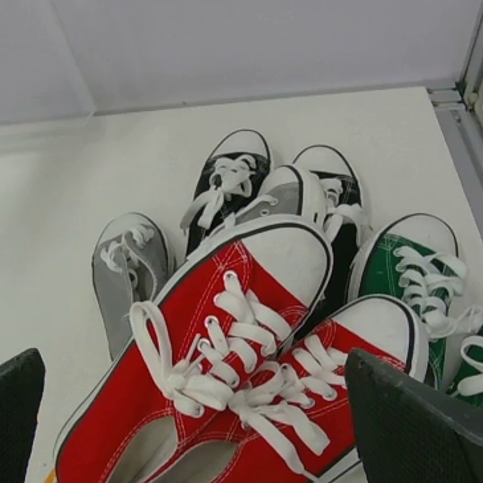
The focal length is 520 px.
To pass between the red shoe at (248, 286) and the grey shoe at (134, 262) without going around either, which side of the grey shoe at (134, 262) should the fingers skim past, left or right?
Options: right | left
right
To make the red shoe at (248, 286) bump the grey shoe at (134, 262) by a sideways shove, should the shove go leftward or rightward, as the camera sees it?
Options: leftward | rightward
leftward
